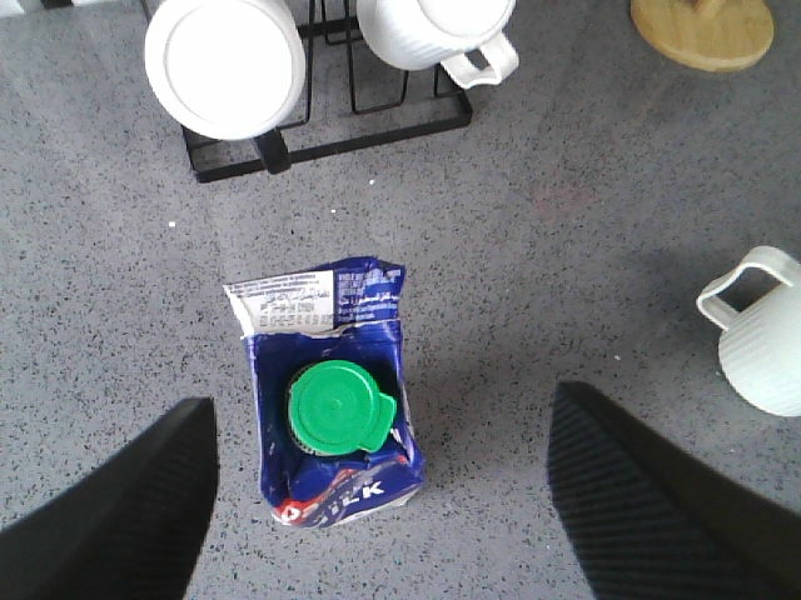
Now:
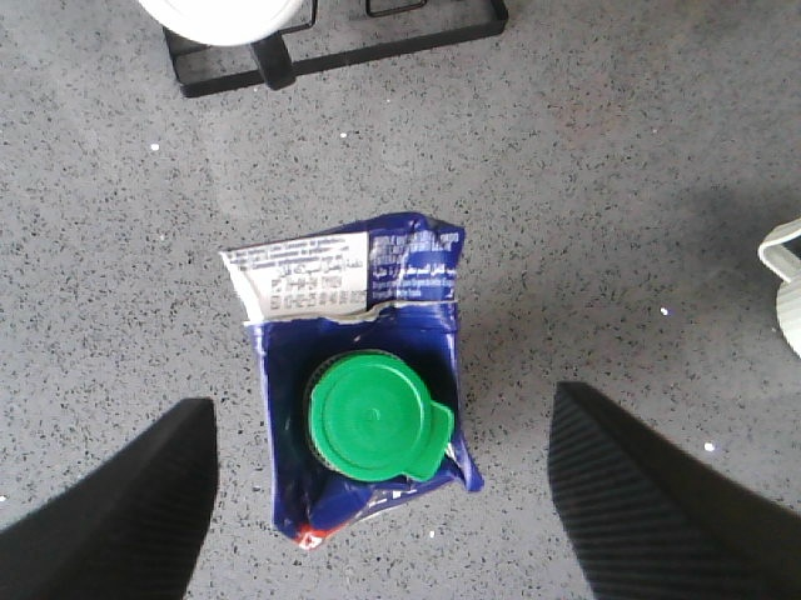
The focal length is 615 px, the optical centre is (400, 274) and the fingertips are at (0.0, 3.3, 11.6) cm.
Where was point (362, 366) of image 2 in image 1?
[327, 368]
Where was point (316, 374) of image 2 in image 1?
[294, 378]
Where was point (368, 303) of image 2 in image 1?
[334, 324]
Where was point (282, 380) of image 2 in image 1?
[268, 382]
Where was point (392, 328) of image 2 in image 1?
[353, 344]
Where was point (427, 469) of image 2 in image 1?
[376, 442]
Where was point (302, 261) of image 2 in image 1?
[283, 291]
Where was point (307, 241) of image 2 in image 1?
[287, 277]
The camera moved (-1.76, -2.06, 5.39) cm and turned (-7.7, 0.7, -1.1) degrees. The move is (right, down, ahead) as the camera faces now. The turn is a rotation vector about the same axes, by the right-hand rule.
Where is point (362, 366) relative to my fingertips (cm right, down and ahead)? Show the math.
In image 1: (327, 368)
Lens distortion: small
Corrected for the turn = (327, 368) rotated by (7.7, -0.7, 1.1) degrees = (319, 283)
Shift in y = 283 - 366 = -83 px
Pixels from centre = 283 - 274 = 9 px
Depth = (focal length * move down - pixels from centre * move ahead) / shift = (615 * (-2.06) - 9 * 5.39) / (-83) = (-1266.9 - 48.51) / (-83) = -1315.41 / (-83) = 15.8 cm
Right of the camera = (x - centre x) * depth / focal length = (362 - 400) * 15.8 / 615 = -1.0 cm
Down from the camera = (y - centre y) * depth / focal length = (366 - 274) * 15.8 / 615 = 2.4 cm
From the fingertips = (right, down, depth) - fingertips = (-1.0, 2.4, 15.8) - (0.0, 3.3, 11.6) = (-1.0, -0.9, 4.2) cm
Would closing now pinch that exact spot? no
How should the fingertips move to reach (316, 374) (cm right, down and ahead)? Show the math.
In image 1: (294, 378)
Lens distortion: small
Corrected for the turn = (294, 378) rotated by (7.7, -0.7, 1.1) degrees = (287, 292)
Shift in y = 292 - 374 = -82 px
Pixels from centre = 292 - 274 = 18 px
Depth = (focal length * move down - pixels from centre * move ahead) / shift = (615 * (-2.06) - 18 * 5.39) / (-82) = (-1266.9 - 97.02) / (-82) = -1363.92 / (-82) = 16.6 cm
Right of the camera = (x - centre x) * depth / focal length = (316 - 400) * 16.6 / 615 = -2.3 cm
Down from the camera = (y - centre y) * depth / focal length = (374 - 274) * 16.6 / 615 = 2.7 cm
From the fingertips = (right, down, depth) - fingertips = (-2.3, 2.7, 16.6) - (0.0, 3.3, 11.6) = (-2.3, -0.6, 5.0) cm
Would closing now pinch that exact spot? no
